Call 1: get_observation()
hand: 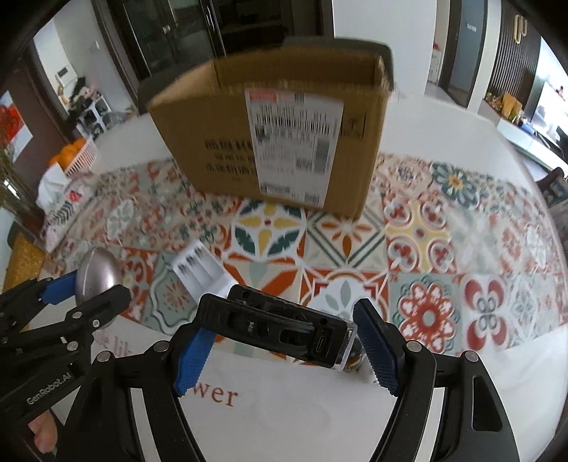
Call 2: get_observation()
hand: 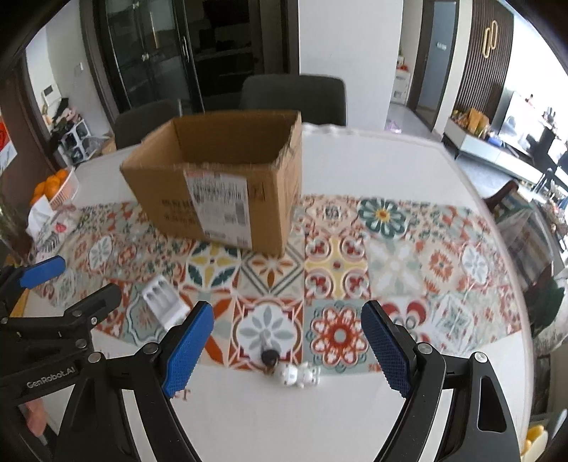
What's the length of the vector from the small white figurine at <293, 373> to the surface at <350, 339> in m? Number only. 0.086
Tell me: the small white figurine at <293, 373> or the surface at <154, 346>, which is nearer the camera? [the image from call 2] surface at <154, 346>
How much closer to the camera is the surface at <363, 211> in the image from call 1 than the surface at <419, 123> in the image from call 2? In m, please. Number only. 2.066
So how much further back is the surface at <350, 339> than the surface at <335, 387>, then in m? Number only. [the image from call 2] 0.033
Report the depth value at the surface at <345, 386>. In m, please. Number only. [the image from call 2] 0.216
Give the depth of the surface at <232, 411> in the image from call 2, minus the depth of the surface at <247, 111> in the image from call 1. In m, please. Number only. 0.046
